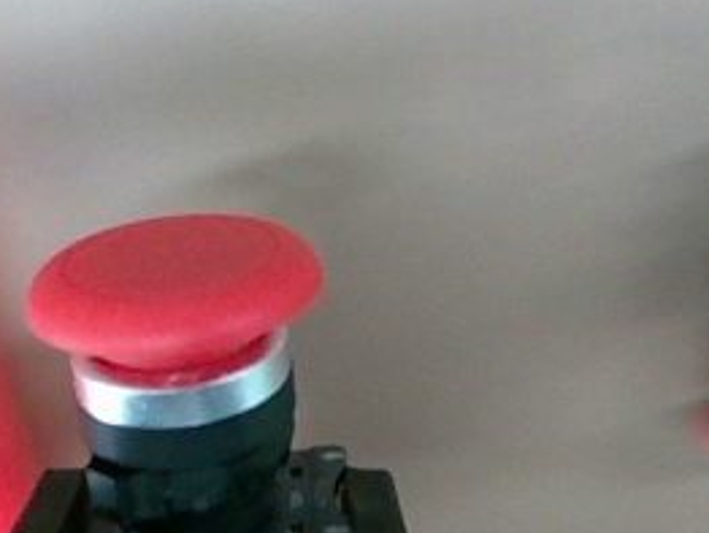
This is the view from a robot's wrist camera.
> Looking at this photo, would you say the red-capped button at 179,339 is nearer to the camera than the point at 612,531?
Yes.
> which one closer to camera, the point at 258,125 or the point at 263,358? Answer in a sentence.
The point at 263,358 is closest.
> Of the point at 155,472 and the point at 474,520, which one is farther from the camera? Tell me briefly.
Looks like the point at 474,520.
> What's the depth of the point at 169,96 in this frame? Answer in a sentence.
The depth is 238 mm.
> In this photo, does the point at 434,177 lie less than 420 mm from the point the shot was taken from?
Yes.
